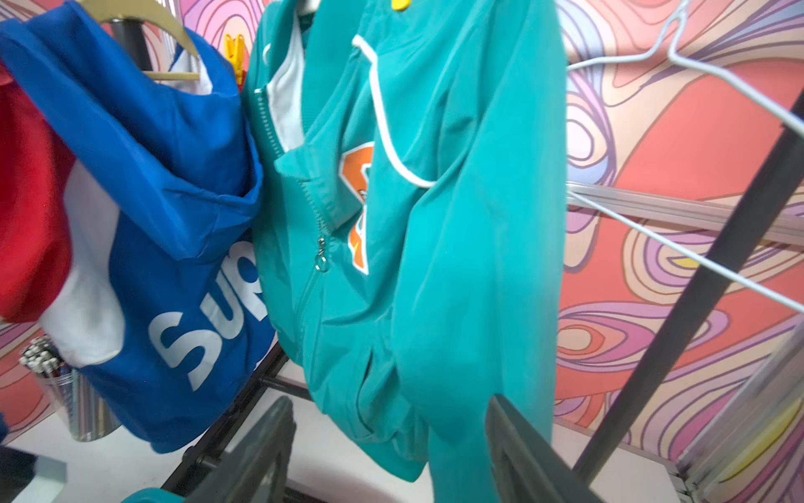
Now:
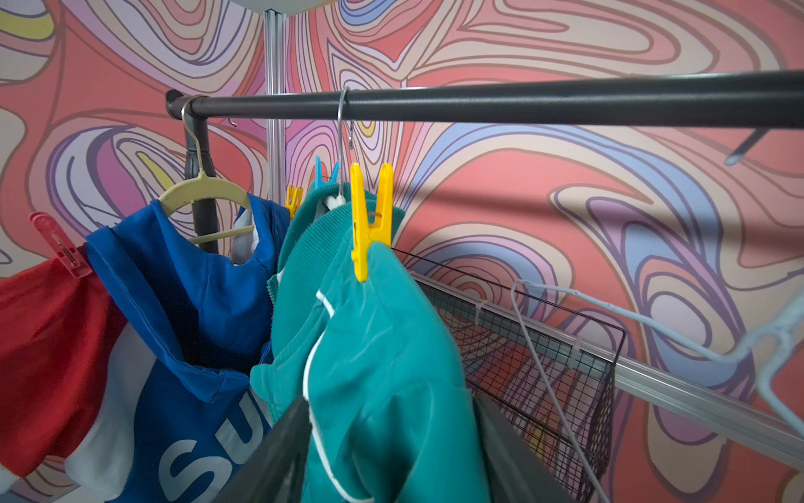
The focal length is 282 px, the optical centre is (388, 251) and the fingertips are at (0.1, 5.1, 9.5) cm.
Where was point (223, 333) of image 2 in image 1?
[203, 170]
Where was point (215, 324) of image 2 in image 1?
[192, 158]
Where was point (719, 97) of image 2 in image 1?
out of view
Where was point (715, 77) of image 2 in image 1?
out of view
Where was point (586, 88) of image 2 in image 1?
out of view
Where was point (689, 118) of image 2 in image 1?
out of view
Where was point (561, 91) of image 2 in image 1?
out of view
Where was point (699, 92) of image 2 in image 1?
out of view
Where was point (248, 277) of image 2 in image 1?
[219, 111]
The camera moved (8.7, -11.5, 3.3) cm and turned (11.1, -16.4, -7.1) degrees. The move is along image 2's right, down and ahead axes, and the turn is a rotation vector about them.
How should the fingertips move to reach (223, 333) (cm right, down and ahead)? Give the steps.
Match in image 1: (203, 170)
Lens distortion: small, but non-square pixels can throw off triangulation
Estimated depth: about 29.5 cm
Right of the camera: about -17.3 cm
Down from the camera: about 8.0 cm
From the fingertips = (right, down, depth) - fingertips = (-17.3, 8.0, 29.5) - (0.1, 5.1, 9.5) = (-17.4, 2.9, 20.0) cm
Between the fingers? no
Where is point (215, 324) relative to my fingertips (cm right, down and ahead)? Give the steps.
Match in image 1: (192, 158)
Lens distortion: small, but non-square pixels can throw off triangulation
Estimated depth: about 29.0 cm
Right of the camera: about -17.8 cm
Down from the camera: about 7.0 cm
From the fingertips = (right, down, depth) - fingertips = (-17.8, 7.0, 29.0) - (0.1, 5.1, 9.5) = (-17.9, 1.9, 19.5) cm
Between the fingers? no
